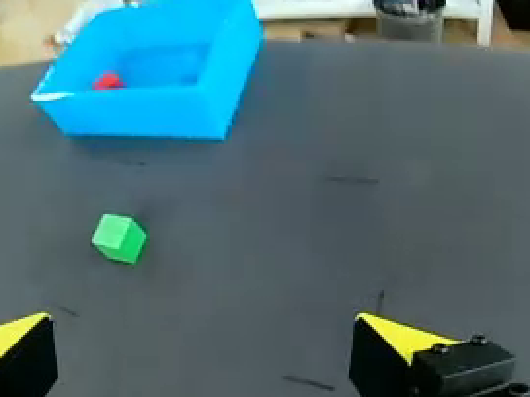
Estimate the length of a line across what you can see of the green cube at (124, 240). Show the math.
Physical size ≈ 4.4 cm
Opposite edges: (96, 226), (143, 250)
Size in the image = √((143 - 96)² + (250 - 226)²) = 53 px
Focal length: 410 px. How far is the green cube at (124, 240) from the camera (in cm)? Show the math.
Depth = focal length · physical size / size in the image = 410 · 4.4 / 53 = 34.0 cm
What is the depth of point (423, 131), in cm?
31.9
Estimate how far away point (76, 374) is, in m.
0.29
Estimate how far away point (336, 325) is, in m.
0.26
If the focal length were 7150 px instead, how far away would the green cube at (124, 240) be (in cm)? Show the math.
Depth = focal length · physical size / size in the image = 7150 · 4.4 / 53 = 593.6 cm
